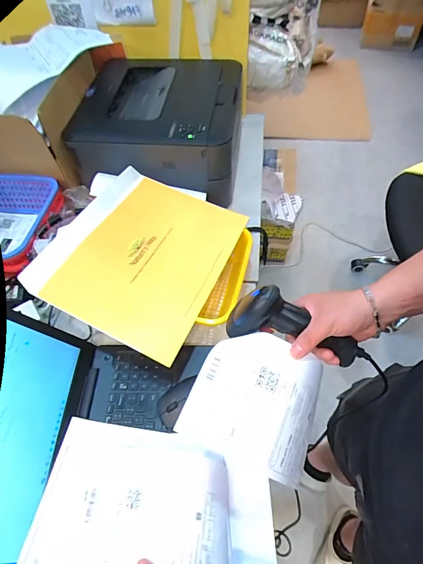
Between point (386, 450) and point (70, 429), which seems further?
point (70, 429)

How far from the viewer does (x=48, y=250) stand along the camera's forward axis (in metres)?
0.595

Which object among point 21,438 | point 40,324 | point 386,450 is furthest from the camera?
point 40,324

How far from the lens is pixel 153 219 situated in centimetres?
66.8

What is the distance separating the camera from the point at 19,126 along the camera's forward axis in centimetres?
66.0

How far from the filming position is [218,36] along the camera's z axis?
0.846 m

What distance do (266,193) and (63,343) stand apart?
1.148 meters

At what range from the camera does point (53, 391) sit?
55.3cm

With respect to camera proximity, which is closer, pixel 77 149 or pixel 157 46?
pixel 77 149

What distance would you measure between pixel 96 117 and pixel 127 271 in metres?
0.412

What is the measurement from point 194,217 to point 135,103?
1.367ft

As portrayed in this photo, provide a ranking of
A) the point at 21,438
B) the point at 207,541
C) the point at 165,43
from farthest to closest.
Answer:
the point at 165,43, the point at 21,438, the point at 207,541

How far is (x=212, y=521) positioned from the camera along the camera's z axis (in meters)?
0.443

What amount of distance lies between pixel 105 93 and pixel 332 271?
119.9cm

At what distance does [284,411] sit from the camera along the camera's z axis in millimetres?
393

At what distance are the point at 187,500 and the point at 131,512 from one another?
73mm

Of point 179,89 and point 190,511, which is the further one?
point 179,89

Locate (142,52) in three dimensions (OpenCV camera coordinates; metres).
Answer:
(-0.177, -0.587, 0.882)

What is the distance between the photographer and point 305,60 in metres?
0.940

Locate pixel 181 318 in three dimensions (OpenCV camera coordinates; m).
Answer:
(-0.050, 0.061, 0.580)

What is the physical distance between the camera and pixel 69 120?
2.457ft

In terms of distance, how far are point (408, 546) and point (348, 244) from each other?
1515 millimetres

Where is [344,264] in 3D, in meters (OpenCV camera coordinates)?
(0.622, -0.083, 1.614)
